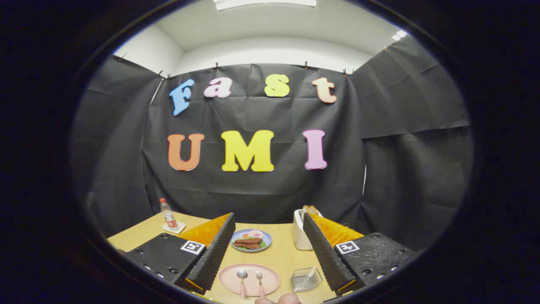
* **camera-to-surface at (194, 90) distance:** 92 centimetres
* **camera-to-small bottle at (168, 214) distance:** 46 centimetres
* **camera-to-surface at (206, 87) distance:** 93 centimetres
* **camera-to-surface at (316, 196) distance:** 91 centimetres
